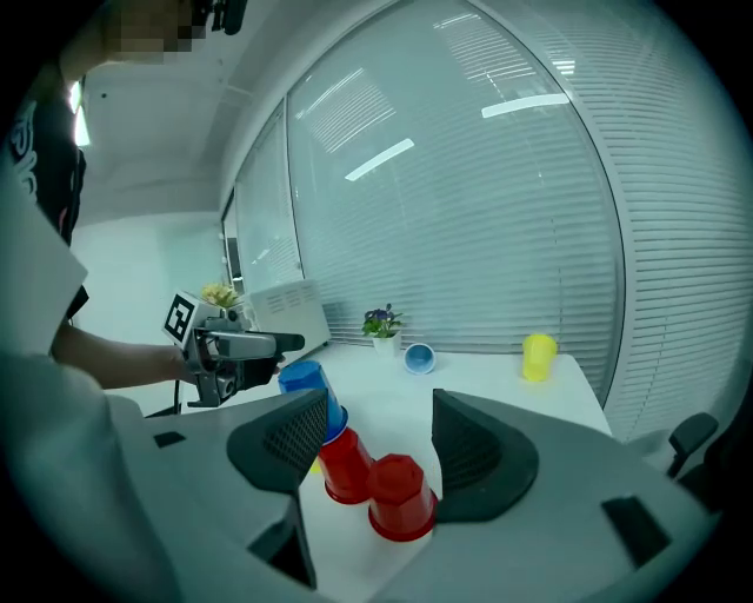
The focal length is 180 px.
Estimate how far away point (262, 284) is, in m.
1.147
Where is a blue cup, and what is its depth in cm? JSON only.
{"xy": [419, 358], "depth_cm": 40.5}
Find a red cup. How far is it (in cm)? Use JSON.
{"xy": [346, 462], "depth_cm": 13.3}
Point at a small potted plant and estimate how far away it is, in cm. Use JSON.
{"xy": [382, 325], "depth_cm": 48.1}
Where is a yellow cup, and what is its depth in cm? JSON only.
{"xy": [539, 349], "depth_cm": 25.8}
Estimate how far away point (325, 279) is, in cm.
73.5
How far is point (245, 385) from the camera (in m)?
0.217
